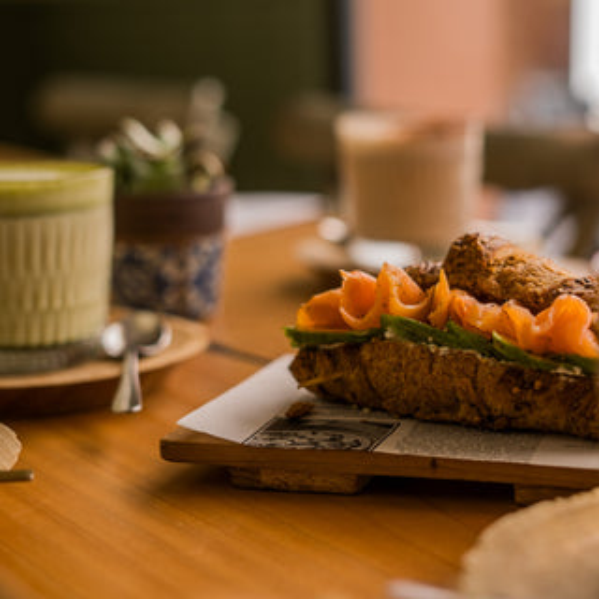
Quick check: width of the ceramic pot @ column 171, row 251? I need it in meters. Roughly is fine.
approx. 0.07 m

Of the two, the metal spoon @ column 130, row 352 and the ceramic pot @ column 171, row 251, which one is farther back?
the ceramic pot

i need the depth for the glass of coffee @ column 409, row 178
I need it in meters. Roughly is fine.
approx. 1.07 m

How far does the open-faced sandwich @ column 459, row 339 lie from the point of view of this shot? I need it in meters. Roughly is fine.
approx. 0.69 m

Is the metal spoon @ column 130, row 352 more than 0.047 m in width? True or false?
false

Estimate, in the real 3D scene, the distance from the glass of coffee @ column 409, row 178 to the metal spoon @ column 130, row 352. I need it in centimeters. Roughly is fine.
approx. 33 cm

